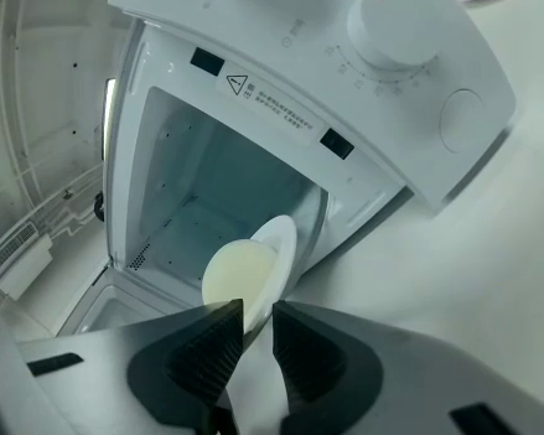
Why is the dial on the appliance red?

The dial isn't red; it is white.

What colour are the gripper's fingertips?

The gripper's fingertips are black.

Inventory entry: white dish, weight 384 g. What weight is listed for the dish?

The listed weight is 384 g.

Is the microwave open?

Yes, the microwave is open.

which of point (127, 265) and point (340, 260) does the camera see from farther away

Point (127, 265)

